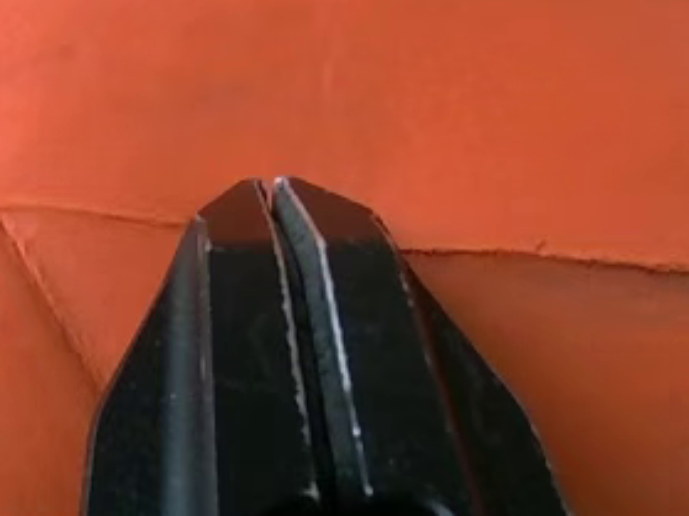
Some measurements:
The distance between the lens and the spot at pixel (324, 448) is 6.3 centimetres.
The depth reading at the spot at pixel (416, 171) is 10.1 centimetres.
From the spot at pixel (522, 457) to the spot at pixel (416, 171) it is 4.0 centimetres.
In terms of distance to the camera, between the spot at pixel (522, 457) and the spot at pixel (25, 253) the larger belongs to the spot at pixel (25, 253).
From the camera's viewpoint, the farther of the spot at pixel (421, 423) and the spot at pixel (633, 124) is the spot at pixel (633, 124).
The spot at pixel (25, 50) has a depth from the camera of 10.6 centimetres.
